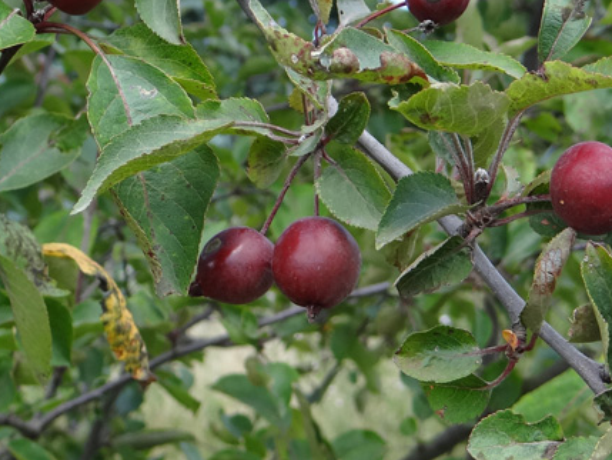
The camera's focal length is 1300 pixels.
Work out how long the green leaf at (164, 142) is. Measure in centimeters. Taking its longest dimension, the green leaf at (164, 142) measures about 5.7 centimeters.
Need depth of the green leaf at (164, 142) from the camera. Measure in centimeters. Looking through the camera, the green leaf at (164, 142) is about 34.7 centimeters away.
